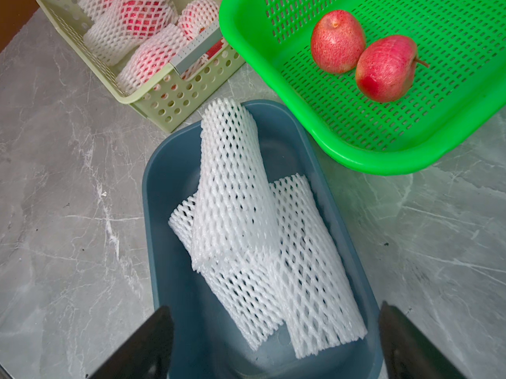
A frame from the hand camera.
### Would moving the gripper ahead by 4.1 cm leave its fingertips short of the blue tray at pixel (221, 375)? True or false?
True.

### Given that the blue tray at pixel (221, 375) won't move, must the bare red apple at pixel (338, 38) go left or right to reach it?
Left.

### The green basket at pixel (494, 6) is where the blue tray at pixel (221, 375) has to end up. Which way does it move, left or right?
Right.

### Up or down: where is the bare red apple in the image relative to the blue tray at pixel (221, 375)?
Up.

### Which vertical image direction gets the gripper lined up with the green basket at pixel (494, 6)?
Up.

